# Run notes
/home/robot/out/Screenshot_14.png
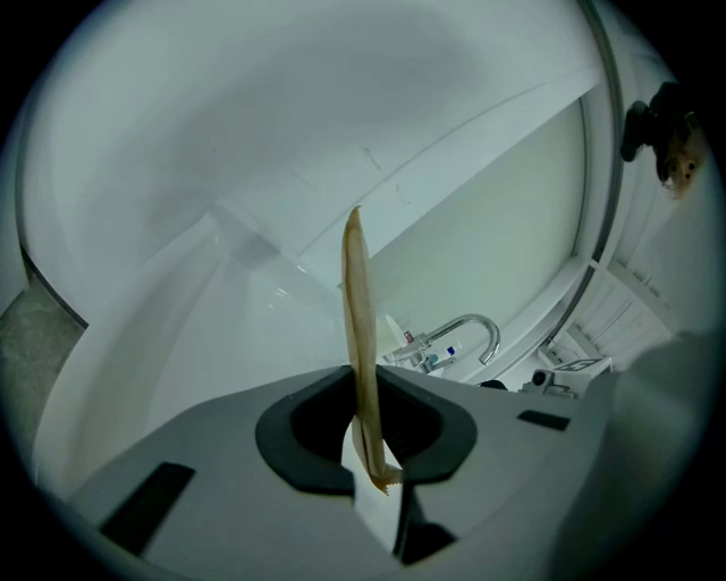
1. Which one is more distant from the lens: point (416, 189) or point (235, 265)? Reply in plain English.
Point (416, 189), I'd say.
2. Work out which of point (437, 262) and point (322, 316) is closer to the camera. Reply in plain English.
Point (322, 316), I think.
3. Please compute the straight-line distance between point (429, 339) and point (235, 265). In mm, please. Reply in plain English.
Approximately 435 mm.
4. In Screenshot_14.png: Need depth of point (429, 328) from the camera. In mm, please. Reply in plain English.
I'd say 801 mm.
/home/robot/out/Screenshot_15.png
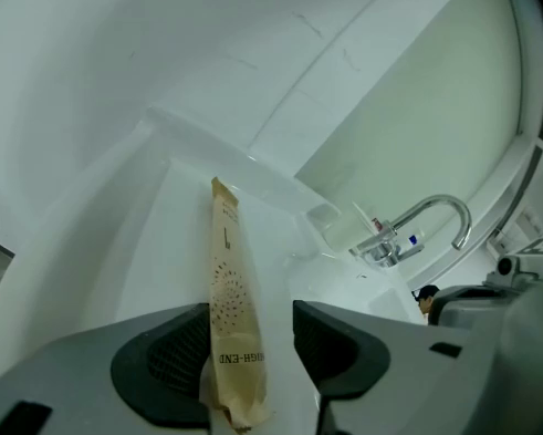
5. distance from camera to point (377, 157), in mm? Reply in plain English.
It's roughly 484 mm from the lens.
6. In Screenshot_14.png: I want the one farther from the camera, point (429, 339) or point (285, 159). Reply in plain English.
That would be point (429, 339).
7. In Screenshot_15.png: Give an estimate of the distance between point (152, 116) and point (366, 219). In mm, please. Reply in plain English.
About 339 mm.
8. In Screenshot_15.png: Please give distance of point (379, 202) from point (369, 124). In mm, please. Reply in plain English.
My estimate is 331 mm.
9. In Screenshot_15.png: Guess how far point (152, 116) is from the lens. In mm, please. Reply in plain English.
Roughly 156 mm.
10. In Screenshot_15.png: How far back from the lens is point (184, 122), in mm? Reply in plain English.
175 mm from the camera.
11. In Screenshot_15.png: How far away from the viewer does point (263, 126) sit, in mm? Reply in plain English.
226 mm, roughly.
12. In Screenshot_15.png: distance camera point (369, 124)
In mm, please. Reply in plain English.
Roughly 407 mm.
